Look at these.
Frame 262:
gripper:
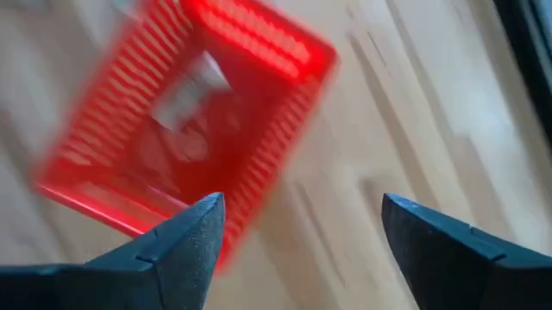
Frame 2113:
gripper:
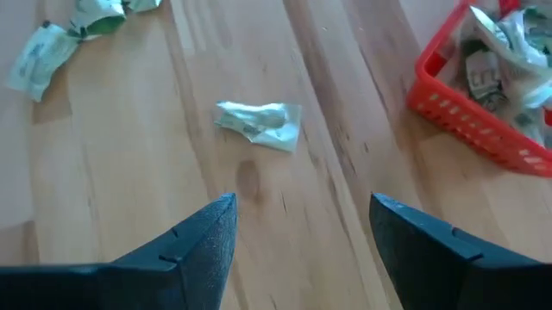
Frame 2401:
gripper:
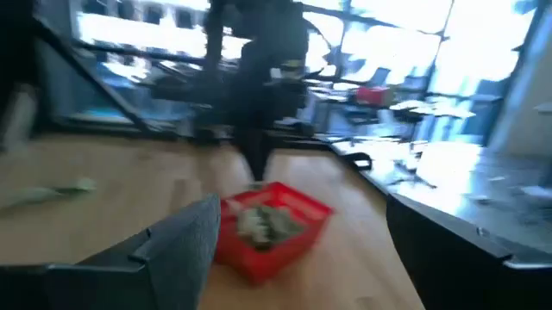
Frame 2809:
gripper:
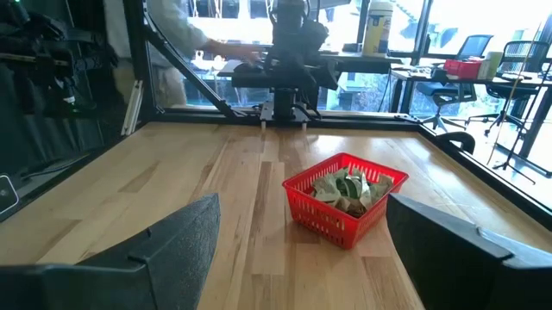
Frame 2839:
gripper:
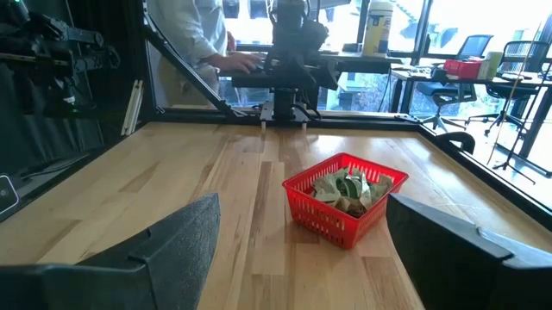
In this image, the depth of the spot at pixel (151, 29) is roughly 25in.
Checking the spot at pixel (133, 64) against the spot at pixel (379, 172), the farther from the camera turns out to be the spot at pixel (133, 64).
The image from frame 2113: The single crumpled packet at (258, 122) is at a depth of 8in.
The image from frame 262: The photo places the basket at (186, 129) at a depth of 8in.
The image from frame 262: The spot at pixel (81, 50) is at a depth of 8in.
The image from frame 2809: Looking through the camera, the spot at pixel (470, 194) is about 18in away.
